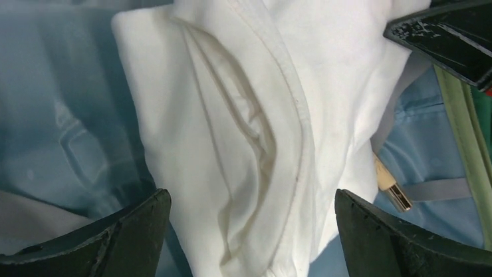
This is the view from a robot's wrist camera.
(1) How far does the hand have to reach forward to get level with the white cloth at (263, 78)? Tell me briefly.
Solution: Close to 64 millimeters.
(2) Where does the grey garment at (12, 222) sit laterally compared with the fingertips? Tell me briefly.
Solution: 133 millimeters left, roughly.
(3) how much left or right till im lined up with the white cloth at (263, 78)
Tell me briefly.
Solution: My estimate is 7 millimeters right.
